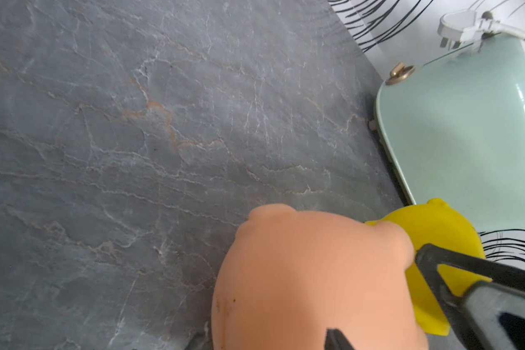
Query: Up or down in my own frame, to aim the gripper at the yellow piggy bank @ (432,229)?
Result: down
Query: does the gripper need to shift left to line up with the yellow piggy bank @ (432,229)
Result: Nope
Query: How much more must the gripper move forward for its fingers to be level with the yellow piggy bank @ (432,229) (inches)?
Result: 6.0
